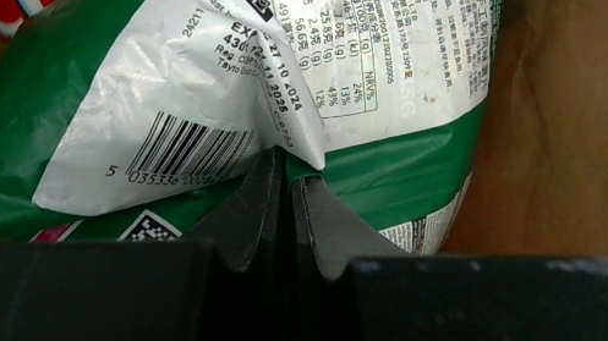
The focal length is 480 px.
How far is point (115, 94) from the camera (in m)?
0.103
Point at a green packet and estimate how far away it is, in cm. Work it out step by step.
Pixel: (334, 42)
Endpoints: (0, 63), (491, 60)
Apparent span = √((491 − 0)² + (63 − 60)²) = 491 px
Actual span ≈ 13.8 cm
Distance = focal length × actual span / apparent span = 480 × 13.8 / 491 = 13.5 cm
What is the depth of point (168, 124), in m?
0.108
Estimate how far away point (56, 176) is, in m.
0.100
